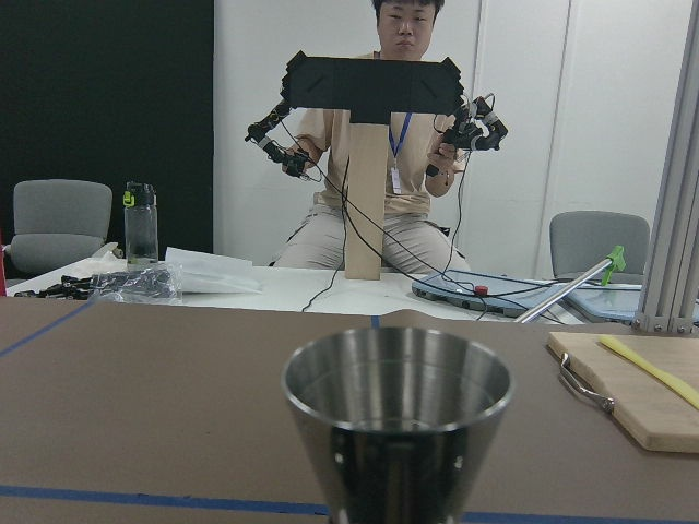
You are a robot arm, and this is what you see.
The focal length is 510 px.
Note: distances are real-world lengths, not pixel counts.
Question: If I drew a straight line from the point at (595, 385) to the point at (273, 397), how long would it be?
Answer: 32 cm

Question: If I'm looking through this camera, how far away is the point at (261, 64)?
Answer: 245 cm

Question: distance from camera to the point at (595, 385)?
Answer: 50 cm

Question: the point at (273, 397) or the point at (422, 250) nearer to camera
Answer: the point at (273, 397)

